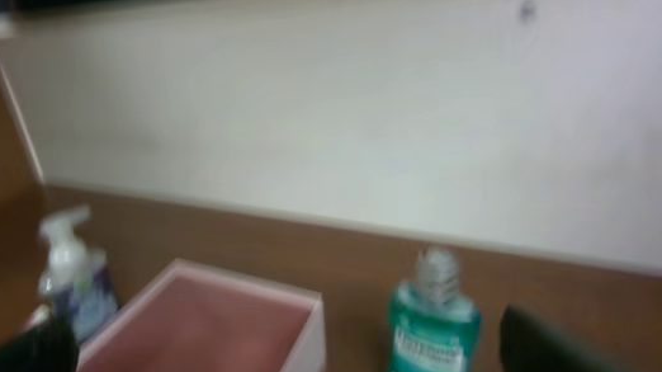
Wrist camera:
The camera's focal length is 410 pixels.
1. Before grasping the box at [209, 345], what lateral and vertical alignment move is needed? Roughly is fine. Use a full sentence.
To aim the arm at the box at [209, 345], jog it 8 cm left and 31 cm down.
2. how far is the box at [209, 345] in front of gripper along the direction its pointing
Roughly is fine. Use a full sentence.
The axial distance from the jaws to the box at [209, 345] is 30 cm.
